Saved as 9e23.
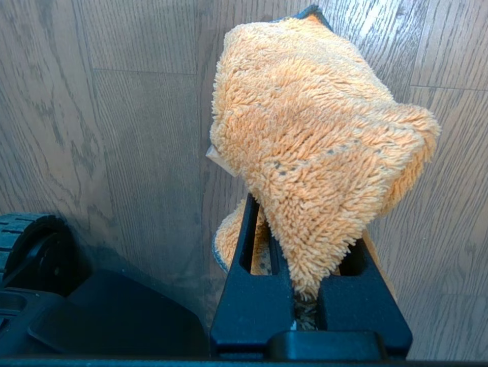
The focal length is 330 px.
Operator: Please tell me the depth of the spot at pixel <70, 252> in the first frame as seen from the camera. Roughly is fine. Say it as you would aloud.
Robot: twenty inches
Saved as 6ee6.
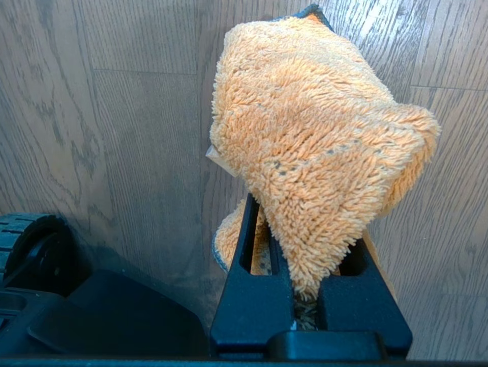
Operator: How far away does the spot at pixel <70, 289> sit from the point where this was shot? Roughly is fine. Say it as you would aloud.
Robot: twenty-one inches
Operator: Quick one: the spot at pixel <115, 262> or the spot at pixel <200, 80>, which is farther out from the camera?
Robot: the spot at pixel <115, 262>
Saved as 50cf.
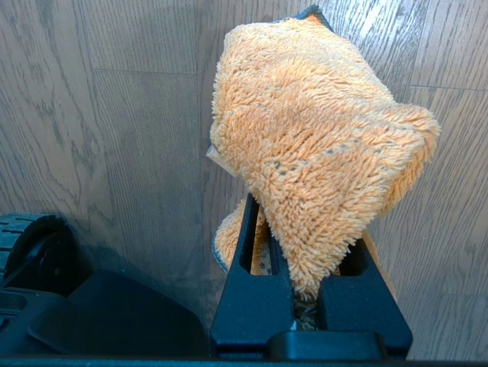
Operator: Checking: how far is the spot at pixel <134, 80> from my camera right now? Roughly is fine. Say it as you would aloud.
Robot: sixteen inches
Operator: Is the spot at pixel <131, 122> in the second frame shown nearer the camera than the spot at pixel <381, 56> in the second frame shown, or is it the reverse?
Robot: the spot at pixel <381, 56> in the second frame shown
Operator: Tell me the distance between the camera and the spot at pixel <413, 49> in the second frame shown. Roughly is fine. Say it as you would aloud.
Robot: fourteen inches
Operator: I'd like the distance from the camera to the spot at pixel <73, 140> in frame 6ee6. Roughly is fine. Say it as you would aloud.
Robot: eighteen inches
